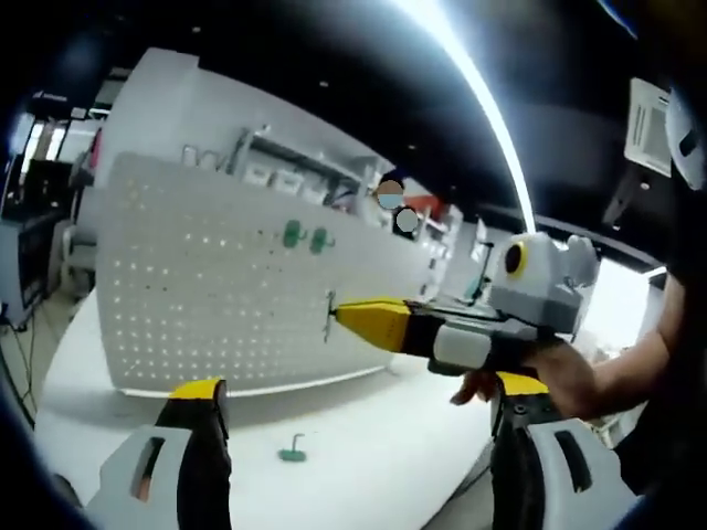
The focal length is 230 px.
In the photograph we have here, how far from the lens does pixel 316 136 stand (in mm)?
2739

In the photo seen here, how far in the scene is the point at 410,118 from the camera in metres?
2.533

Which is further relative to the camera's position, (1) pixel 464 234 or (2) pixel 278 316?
(1) pixel 464 234

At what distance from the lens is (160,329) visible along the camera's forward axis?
244 millimetres

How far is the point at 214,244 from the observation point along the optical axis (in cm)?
27.6

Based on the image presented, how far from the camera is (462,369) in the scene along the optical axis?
0.126 meters

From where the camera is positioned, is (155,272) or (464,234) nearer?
(155,272)

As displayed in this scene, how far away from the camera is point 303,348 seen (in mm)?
436

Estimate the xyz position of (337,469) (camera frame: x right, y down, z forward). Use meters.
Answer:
(-0.030, 0.312, 0.268)

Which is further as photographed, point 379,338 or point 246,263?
point 246,263

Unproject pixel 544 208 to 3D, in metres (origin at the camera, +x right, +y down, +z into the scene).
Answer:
(3.547, -1.176, 3.296)

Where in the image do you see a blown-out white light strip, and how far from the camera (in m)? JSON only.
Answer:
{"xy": [486, 98], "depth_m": 1.350}

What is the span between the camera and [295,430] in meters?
0.333

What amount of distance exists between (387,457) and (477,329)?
1.181 feet

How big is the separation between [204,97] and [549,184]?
4.816 m

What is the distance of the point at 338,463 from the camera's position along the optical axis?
283mm

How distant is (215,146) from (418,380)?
2.831m

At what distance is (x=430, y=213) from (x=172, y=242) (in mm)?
4597
